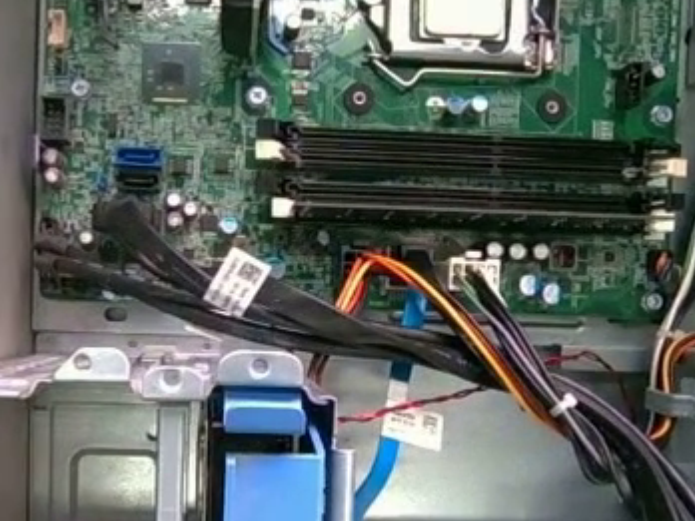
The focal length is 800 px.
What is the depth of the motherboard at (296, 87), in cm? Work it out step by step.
Actual size ≈ 24.3 cm
Opposite edges: (41, 83), (676, 94)
Apparent size = sqrt((676 - 41)^2 + (94 - 83)^2) = 635 px
Depth = focal length * actual size / apparent size = 800 * 24.3 / 635 = 30.6 cm
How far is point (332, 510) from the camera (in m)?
0.175
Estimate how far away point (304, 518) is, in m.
0.165
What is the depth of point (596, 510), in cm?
33.0
